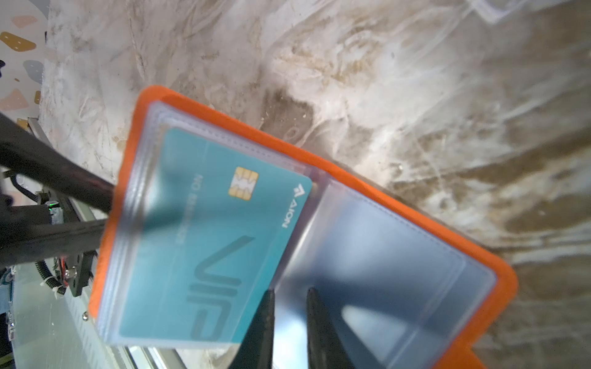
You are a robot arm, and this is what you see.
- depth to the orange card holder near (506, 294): 2.6 inches
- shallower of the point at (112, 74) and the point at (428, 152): The point at (428, 152)
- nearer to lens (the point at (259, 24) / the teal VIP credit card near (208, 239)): The teal VIP credit card near (208, 239)
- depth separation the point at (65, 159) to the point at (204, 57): 2.5 inches
